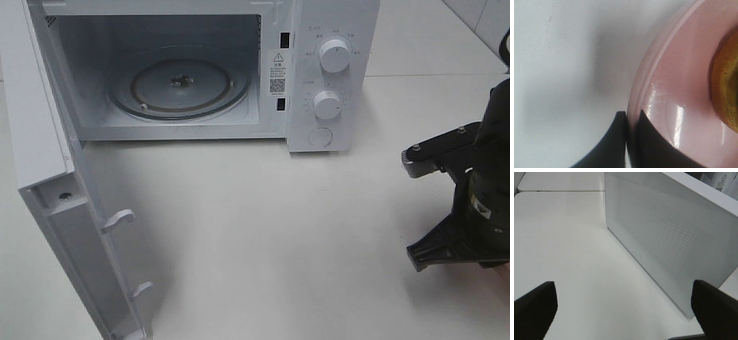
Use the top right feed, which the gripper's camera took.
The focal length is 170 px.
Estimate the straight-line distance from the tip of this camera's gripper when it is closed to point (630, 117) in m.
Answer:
0.017

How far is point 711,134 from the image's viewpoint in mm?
147

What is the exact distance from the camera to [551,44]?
0.146 m

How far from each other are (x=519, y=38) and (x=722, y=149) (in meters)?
0.191

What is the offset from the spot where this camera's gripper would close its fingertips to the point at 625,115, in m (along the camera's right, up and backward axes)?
(-0.001, 0.008, 0.013)

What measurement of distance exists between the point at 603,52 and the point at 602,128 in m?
0.075

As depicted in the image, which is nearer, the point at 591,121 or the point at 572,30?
the point at 572,30

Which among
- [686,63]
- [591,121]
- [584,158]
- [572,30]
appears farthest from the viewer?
[591,121]

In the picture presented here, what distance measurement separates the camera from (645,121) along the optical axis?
3.89 inches

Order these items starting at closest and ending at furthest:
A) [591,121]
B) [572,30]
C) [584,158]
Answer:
[584,158]
[572,30]
[591,121]

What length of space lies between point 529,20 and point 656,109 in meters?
0.118

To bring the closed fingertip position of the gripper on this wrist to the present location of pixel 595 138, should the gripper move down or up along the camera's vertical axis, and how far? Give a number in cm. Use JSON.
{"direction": "down", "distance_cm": 2.9}

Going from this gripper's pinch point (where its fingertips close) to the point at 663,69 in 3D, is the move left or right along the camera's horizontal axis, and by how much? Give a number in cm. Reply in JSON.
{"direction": "right", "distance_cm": 2.6}

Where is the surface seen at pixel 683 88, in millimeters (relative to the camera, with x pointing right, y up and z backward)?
(44, -8, -132)

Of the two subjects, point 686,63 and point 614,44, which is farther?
point 614,44

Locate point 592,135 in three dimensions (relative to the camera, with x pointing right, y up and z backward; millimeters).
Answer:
(-33, -57, -174)

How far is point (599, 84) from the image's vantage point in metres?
0.168

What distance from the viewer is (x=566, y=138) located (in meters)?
0.165

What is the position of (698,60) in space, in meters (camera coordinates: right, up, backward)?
(0.055, 0.013, -0.132)

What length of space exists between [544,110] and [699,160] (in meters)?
0.138

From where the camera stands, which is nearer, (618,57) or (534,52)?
(534,52)

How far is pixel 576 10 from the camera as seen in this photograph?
0.149 metres

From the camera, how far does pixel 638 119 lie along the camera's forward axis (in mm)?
105

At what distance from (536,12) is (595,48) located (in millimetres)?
53

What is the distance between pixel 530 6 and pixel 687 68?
128mm

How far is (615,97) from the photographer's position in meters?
0.176

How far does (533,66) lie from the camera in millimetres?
144
